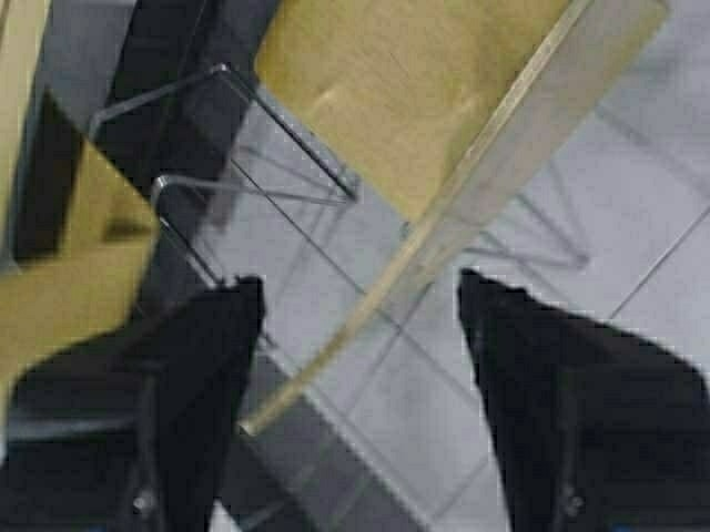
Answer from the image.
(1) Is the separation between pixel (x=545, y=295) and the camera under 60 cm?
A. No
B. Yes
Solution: A.
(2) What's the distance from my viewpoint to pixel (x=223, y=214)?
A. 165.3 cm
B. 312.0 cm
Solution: A.
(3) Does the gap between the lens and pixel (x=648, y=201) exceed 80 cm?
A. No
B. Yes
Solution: B.
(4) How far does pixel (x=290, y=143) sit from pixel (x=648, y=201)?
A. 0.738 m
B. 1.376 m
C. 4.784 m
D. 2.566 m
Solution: A.
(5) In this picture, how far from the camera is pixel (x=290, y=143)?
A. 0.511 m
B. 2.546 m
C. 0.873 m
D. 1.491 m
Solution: D.
